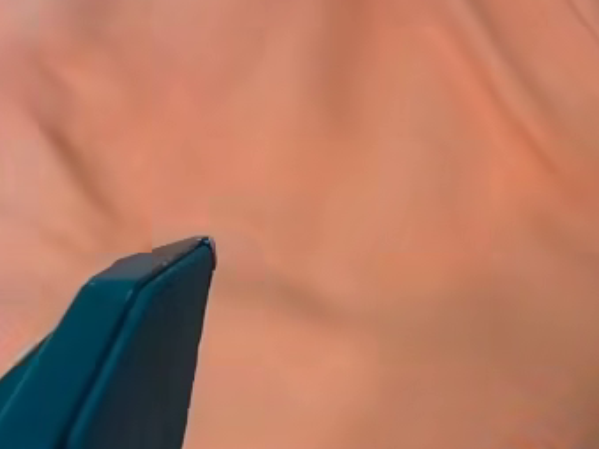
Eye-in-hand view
Input: Which is the more faraway one, the spot at column 306, row 154 or the spot at column 580, row 117?
Output: The spot at column 306, row 154 is the more distant one.
Input: The spot at column 334, row 320 is how far from the spot at column 209, row 198 in centimetres?
Output: Approximately 8.1 centimeters.
Input: At what distance from the camera does the spot at column 209, row 198 appear in centimetres?
Output: 27.9 centimeters from the camera.
Input: How far from the camera would you say the spot at column 467, row 209 is in centimetres?
Output: Its depth is about 23.4 centimeters.
Input: Looking at this photo, what's the depth of the spot at column 538, row 43 in centimetres?
Output: 25.1 centimeters.
Input: Checking: how far is the spot at column 334, row 320 from my camera right now in centimetres?
Output: Somewhere near 22.8 centimeters.
